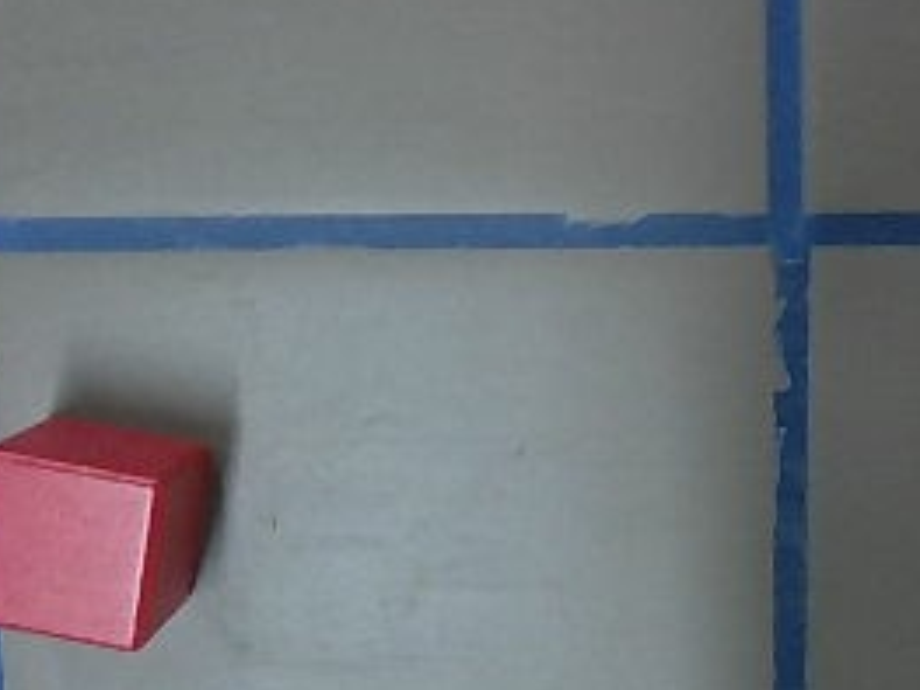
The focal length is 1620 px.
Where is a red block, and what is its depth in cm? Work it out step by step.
Pixel: (92, 527)
Edges: (68, 639), (109, 426)
Size in pixels = sqrt((109 - 68)^2 + (639 - 426)^2) = 217 px
True size ≈ 6.2 cm
Distance = focal length * true size / size in pixels = 1620 * 6.2 / 217 = 46.3 cm
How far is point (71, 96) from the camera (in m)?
0.462
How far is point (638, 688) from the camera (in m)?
0.482
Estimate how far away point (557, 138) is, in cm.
45.8
